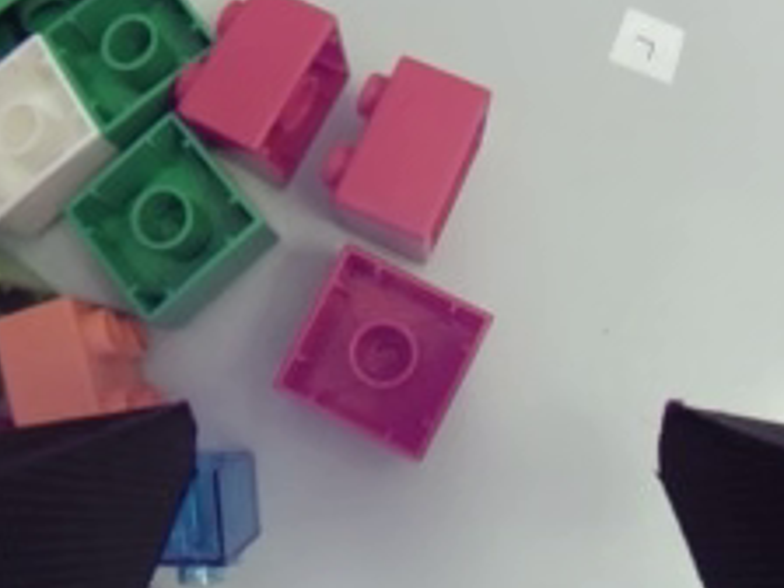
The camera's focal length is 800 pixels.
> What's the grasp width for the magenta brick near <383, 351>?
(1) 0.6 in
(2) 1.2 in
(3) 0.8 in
2
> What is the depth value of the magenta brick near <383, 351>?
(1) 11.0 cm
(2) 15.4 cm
2
